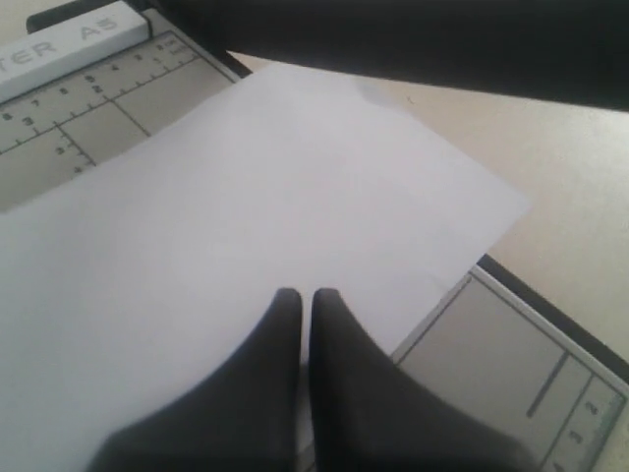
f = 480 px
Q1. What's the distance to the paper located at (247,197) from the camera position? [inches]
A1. roughly 6 inches

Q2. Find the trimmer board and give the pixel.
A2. (491,355)

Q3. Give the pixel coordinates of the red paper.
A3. not in the image

